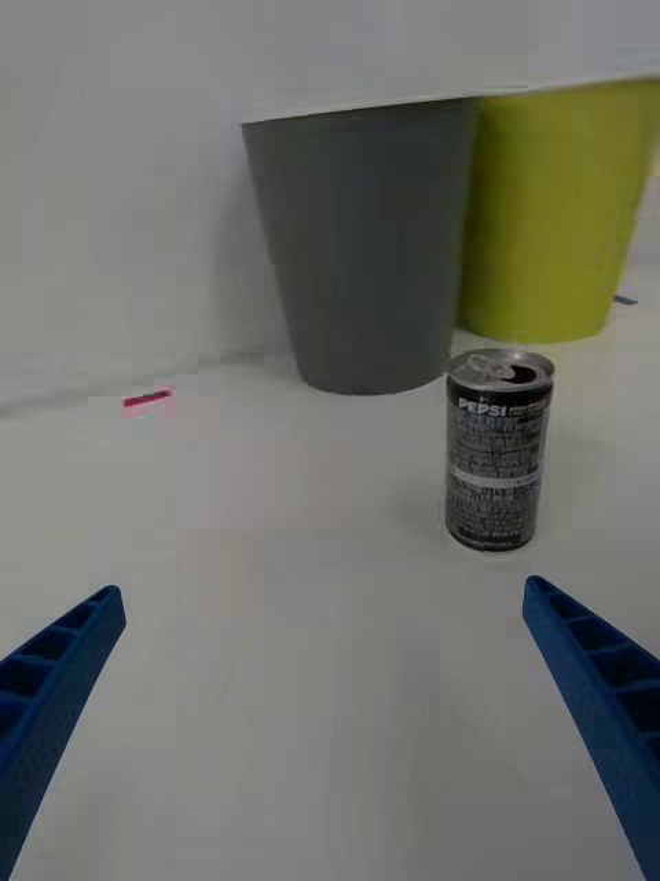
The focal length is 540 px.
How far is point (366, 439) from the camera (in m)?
0.42
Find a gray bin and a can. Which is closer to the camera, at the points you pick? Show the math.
Gray bin: at (363, 237), depth ≈ 41.5 cm
Can: at (495, 415), depth ≈ 26.1 cm
Depths: 26.1 < 41.5
Closer to the camera: can
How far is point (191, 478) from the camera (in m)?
0.40
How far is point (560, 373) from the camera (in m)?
0.49
